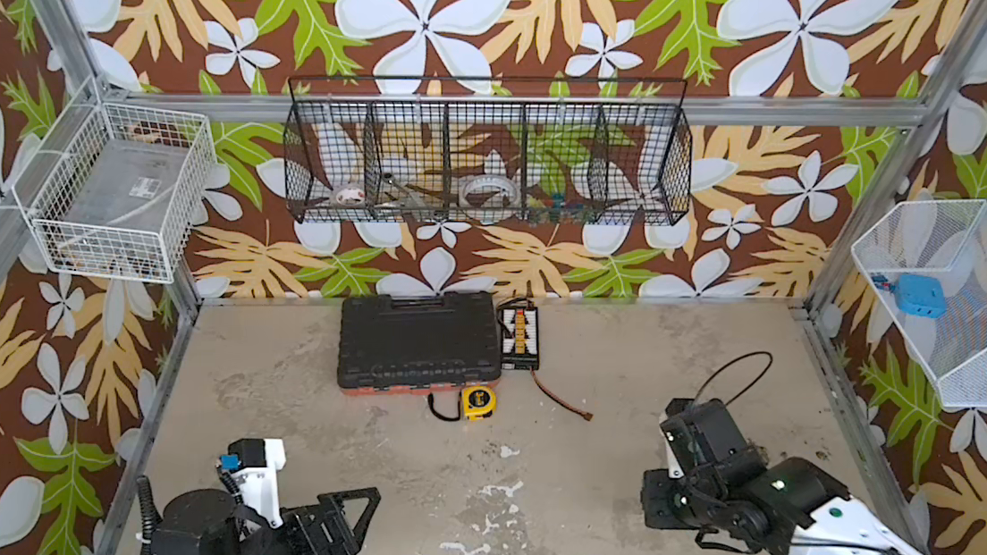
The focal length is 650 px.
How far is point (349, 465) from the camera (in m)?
1.01
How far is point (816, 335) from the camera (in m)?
1.25
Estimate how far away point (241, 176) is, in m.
1.06
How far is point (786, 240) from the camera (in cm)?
116.4
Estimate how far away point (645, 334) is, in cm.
119.3
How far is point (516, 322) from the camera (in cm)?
117.5
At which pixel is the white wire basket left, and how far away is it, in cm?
(124, 185), 87.9 cm
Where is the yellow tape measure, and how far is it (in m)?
(479, 400), 1.057 m
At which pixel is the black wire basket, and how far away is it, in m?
(579, 150), 0.983 m
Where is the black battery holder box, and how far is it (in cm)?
(519, 325), 116.5 cm
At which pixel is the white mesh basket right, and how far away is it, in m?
(967, 290), 0.888 m
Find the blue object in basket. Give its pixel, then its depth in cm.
(916, 295), 87.0 cm
